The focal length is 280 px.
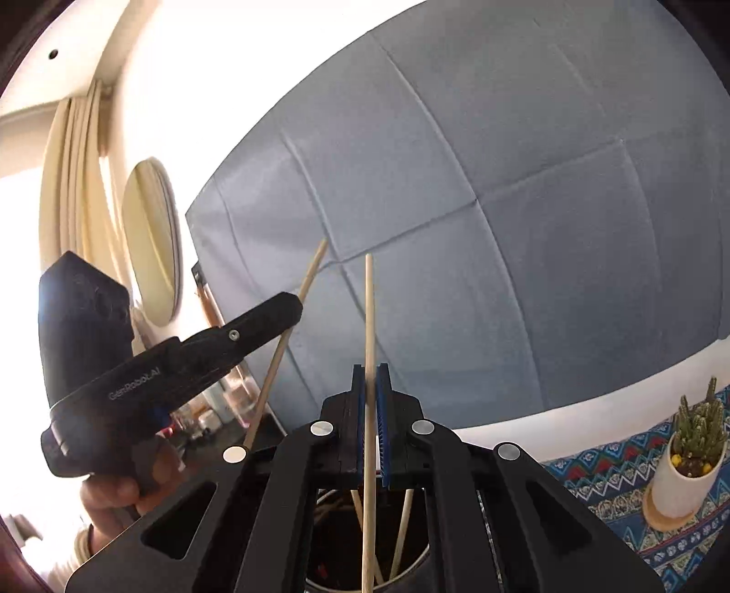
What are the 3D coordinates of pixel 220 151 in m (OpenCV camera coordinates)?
(-0.297, -0.314, 0.463)

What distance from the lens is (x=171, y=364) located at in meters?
0.09

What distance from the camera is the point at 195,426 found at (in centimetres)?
67.4

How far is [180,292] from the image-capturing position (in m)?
0.69

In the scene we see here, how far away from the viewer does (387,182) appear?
0.34 metres

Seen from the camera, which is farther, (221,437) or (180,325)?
(180,325)

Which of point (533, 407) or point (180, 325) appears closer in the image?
point (533, 407)

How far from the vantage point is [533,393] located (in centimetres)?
32.2

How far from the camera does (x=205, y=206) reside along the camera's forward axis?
0.53m

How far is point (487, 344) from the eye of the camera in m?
0.34

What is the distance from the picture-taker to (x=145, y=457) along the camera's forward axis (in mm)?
97

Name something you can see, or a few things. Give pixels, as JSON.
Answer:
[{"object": "patterned blue tablecloth", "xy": [616, 475]}, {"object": "white pot", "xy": [689, 470]}, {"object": "holder", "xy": [420, 566]}]

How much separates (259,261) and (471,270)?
1.197ft

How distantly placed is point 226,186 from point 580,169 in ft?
1.92

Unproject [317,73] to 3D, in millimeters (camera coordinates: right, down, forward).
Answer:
(-71, -357, 322)

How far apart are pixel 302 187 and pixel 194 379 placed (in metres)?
0.37

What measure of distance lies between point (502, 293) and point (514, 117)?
8.45 inches

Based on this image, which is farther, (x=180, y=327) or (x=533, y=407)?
(x=180, y=327)
